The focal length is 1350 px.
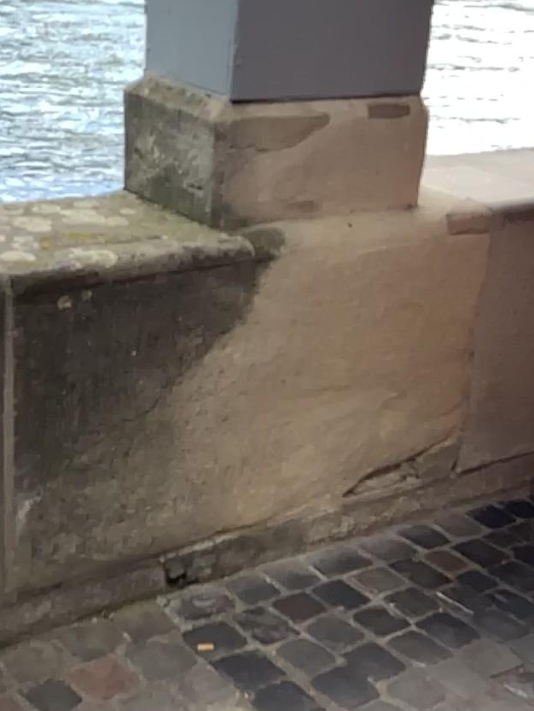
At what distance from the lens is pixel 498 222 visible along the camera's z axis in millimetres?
2786

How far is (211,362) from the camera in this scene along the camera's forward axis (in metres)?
2.45

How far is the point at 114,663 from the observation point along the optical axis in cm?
231

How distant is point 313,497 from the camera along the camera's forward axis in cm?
272

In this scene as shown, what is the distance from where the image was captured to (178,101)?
8.05 feet

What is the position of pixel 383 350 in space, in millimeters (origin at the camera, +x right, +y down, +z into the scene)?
(233, -10, 2700)

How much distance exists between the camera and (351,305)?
8.56 feet

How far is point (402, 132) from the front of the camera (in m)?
2.63

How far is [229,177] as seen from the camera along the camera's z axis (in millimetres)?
2430

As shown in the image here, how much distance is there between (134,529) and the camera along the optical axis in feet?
8.12
